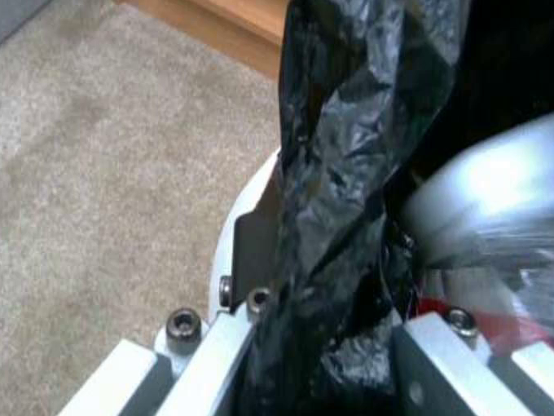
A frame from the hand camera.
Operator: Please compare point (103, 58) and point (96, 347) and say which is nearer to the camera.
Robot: Point (96, 347)
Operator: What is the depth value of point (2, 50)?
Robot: 55.3 cm
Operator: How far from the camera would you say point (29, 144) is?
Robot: 48.2 cm
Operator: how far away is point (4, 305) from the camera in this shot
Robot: 37.6 cm
